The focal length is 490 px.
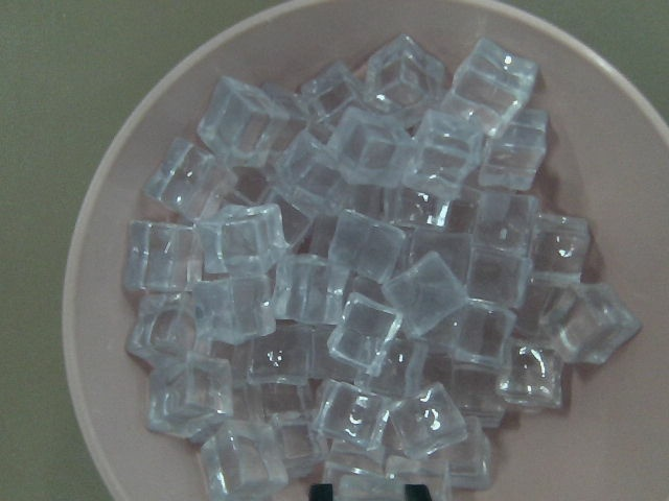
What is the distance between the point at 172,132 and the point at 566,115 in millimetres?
129

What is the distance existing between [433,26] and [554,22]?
141 mm

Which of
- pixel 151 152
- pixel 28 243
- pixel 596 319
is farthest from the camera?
pixel 28 243

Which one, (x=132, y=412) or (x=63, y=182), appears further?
(x=63, y=182)

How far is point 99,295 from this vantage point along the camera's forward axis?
148 millimetres

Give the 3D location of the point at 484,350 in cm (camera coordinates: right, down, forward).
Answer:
(5.5, 3.6, 17.9)

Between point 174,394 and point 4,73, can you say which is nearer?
point 174,394

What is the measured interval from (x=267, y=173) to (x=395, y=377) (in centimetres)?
8.6

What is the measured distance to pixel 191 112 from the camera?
6.01 inches

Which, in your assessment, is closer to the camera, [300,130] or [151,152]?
[151,152]

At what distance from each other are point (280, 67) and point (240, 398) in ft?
0.38

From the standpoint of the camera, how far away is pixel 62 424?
9.26 inches

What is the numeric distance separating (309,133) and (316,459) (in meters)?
0.12

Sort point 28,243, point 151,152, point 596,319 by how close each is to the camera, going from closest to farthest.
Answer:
point 151,152 → point 596,319 → point 28,243

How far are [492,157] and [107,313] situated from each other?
14.0cm

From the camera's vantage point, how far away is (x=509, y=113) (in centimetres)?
16.4

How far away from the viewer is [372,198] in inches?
7.00

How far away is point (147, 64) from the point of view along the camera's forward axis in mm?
255

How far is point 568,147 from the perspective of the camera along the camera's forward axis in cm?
17.1

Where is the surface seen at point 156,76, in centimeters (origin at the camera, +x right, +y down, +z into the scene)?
(-9.4, -9.3, 25.4)

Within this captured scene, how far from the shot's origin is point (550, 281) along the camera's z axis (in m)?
0.18

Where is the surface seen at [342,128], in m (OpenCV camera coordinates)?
(0.003, -0.044, 0.170)

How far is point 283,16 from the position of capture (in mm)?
144
